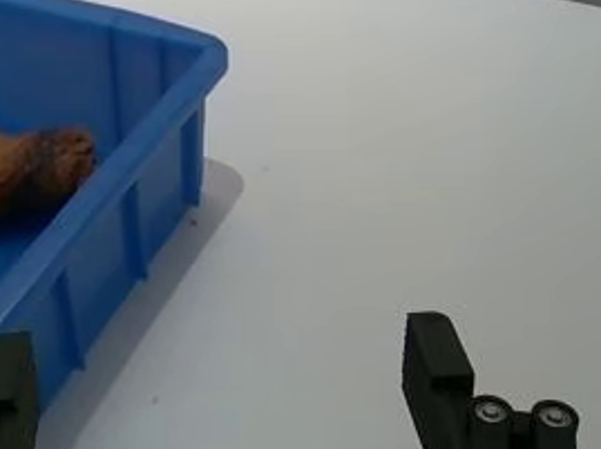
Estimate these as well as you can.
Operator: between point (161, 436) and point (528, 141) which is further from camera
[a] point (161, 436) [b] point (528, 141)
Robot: b
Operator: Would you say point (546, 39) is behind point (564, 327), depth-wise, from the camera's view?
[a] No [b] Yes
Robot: b
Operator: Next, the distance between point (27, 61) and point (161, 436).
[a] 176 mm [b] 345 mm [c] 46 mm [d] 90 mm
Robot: a
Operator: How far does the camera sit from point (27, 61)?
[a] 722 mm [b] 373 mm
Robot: b
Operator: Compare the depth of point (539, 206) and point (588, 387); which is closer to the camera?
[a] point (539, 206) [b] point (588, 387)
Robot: b
